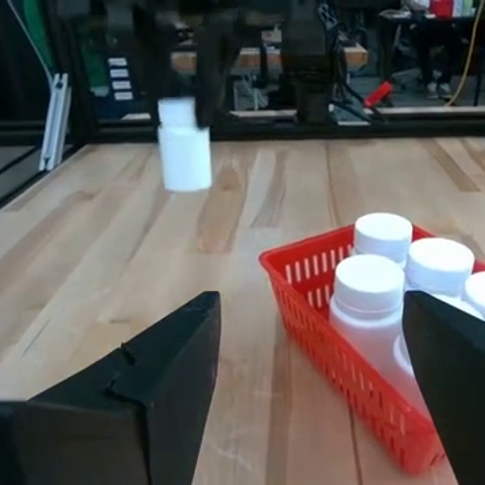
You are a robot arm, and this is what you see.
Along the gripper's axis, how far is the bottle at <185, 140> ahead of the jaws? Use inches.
10 inches
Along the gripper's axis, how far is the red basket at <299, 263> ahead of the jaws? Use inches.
7 inches
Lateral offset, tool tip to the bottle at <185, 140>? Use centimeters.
Left 9 centimeters
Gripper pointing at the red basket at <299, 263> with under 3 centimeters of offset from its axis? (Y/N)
N
